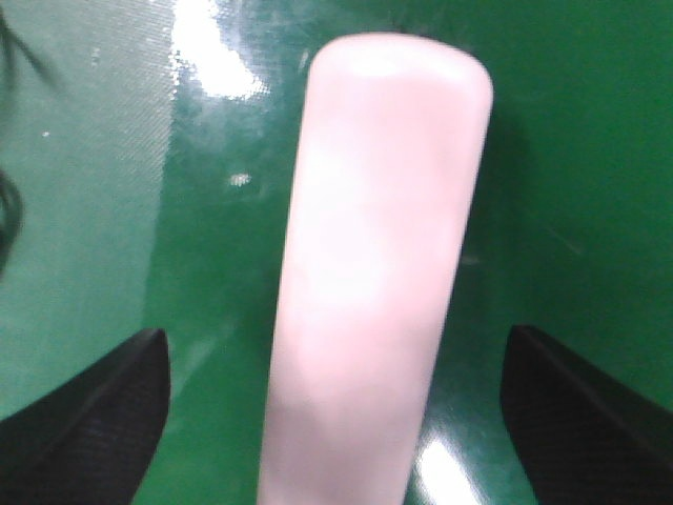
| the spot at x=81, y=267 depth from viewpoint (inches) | 7 |
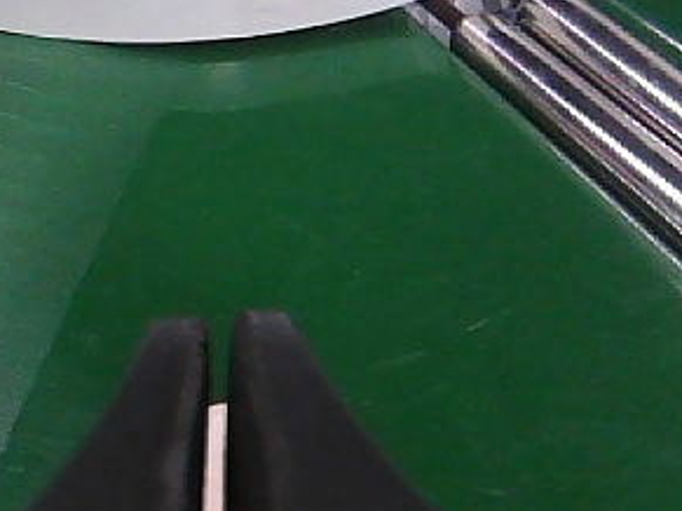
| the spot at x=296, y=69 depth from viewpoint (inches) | 22 |
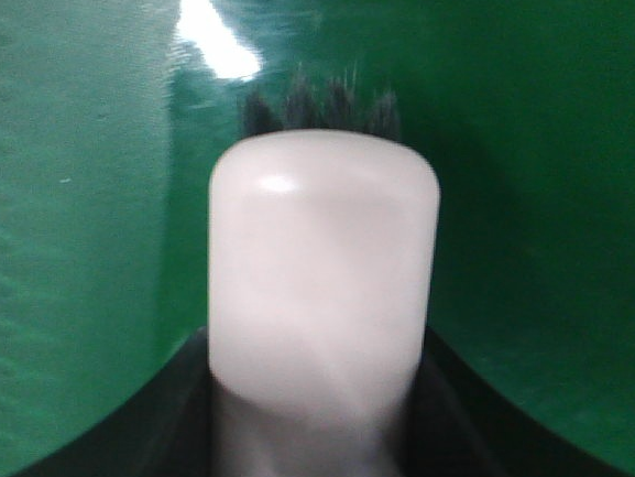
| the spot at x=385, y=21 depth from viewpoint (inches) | 7 |
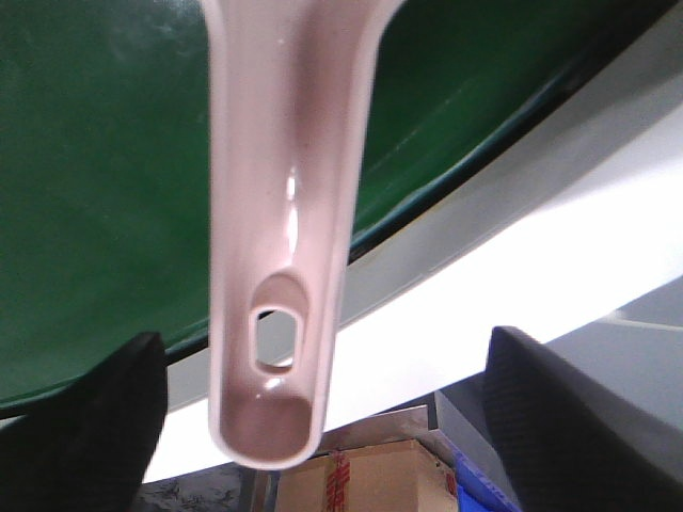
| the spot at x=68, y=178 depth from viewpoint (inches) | 9 |
